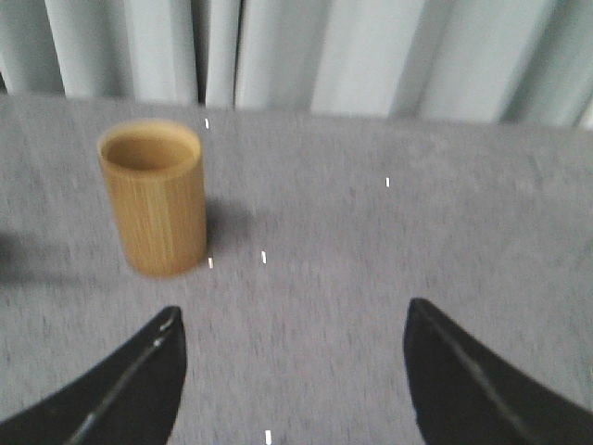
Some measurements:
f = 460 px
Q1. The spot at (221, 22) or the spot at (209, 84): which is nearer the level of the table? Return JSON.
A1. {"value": "spot at (209, 84)"}

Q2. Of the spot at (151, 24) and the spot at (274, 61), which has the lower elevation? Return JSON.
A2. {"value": "spot at (274, 61)"}

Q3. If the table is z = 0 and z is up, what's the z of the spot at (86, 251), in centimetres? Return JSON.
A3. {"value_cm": 0.0}

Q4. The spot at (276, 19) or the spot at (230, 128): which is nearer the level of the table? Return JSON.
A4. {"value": "spot at (230, 128)"}

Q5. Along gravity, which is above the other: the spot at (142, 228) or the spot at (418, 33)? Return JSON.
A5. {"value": "spot at (418, 33)"}

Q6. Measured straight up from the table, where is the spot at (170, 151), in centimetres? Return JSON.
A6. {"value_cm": 10.9}

